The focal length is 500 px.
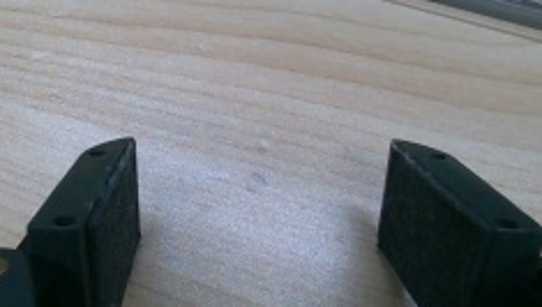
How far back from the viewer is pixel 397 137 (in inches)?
4.86

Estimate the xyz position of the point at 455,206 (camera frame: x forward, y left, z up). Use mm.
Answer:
(72, -25, -7)

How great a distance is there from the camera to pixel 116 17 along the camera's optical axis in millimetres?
136

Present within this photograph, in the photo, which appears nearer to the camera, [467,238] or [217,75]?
[467,238]

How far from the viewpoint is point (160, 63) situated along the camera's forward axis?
0.423 feet

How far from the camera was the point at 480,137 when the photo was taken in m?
0.12

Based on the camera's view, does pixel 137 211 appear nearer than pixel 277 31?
Yes

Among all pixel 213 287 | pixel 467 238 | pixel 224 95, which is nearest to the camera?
pixel 467 238

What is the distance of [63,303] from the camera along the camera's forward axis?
0.215 feet

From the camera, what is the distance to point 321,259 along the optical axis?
10.6 centimetres

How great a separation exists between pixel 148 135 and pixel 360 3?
7.2 centimetres

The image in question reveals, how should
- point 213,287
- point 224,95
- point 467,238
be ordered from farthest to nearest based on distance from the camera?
1. point 224,95
2. point 213,287
3. point 467,238

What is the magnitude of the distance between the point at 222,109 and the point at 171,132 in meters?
0.01

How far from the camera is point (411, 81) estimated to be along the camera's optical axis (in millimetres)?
133

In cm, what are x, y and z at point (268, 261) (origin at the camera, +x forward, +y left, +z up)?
(10.5, 0.1, -2.3)

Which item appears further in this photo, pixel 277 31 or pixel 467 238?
pixel 277 31

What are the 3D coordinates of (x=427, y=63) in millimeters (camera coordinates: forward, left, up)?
(136, -40, 23)

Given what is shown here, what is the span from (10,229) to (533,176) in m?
0.12

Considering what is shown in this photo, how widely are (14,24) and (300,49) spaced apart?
7.9 centimetres

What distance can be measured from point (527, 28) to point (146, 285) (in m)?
0.12

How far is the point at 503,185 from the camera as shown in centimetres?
11.9

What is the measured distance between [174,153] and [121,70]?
0.03 metres

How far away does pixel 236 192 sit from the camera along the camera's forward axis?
0.368ft
